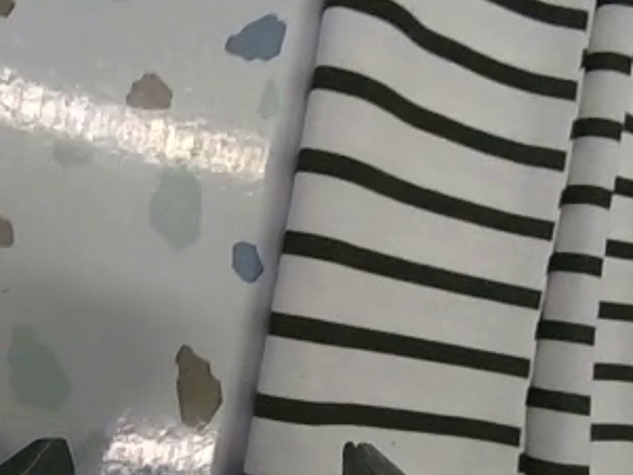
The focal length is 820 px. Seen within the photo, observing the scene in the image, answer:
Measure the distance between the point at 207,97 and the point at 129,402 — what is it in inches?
2.67

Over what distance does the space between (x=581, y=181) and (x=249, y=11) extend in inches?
4.15

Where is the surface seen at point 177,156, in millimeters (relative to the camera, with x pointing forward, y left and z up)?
(176, 30, 17)

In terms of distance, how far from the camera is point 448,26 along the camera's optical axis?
21.4cm

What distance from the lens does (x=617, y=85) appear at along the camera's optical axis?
239mm

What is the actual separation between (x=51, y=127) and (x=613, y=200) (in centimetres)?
17.0

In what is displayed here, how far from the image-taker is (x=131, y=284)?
171 millimetres

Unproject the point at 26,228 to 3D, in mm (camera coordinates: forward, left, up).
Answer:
(158, 57, 2)

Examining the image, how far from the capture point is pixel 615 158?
0.769 ft

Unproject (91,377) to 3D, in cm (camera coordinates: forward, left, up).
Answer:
(16.6, 4.7, -2.9)

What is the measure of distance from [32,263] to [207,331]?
4.2 centimetres

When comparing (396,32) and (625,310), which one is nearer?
(396,32)

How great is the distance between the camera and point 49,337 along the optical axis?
0.16 meters

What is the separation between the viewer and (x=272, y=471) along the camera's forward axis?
7.20 inches

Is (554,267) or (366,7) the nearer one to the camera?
(366,7)

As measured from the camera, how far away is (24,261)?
6.22 inches

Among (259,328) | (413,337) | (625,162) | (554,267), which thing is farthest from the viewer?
(625,162)

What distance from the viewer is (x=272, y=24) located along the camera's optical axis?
0.19 m

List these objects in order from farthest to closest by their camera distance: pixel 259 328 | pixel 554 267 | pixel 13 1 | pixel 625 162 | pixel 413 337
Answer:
pixel 625 162 > pixel 554 267 > pixel 413 337 > pixel 259 328 > pixel 13 1

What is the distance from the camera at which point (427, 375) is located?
0.21 m

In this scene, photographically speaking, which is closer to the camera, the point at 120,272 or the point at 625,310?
the point at 120,272

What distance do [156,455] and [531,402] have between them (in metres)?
0.11
